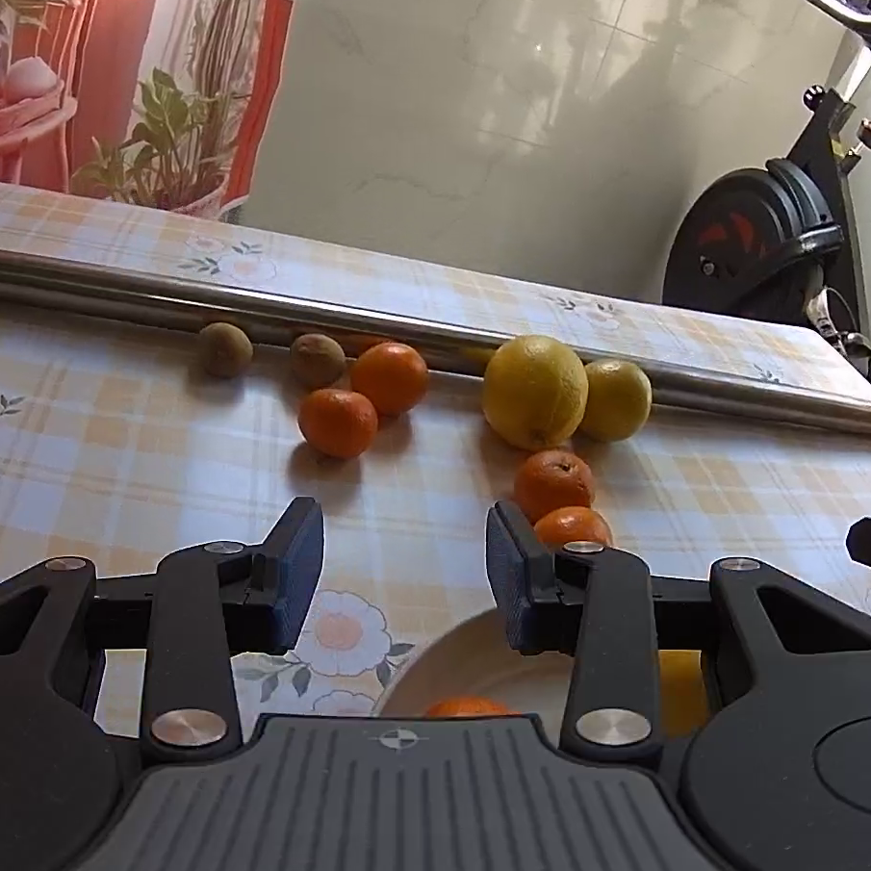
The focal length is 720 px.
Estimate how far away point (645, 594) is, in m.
0.088
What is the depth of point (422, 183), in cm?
150.4
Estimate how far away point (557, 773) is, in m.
0.055
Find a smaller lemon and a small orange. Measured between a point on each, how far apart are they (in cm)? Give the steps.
Smaller lemon: at (619, 396), depth: about 37.6 cm
Small orange: at (336, 422), depth: about 31.0 cm
Offset in the image plane: about 14.5 cm
Depth offset = 37.6 - 31.0 = 6.6 cm
Straight-line distance = sqrt(offset in the image plane^2 + depth offset^2) = sqrt(14.5^2 + 6.6^2) = 15.9 cm
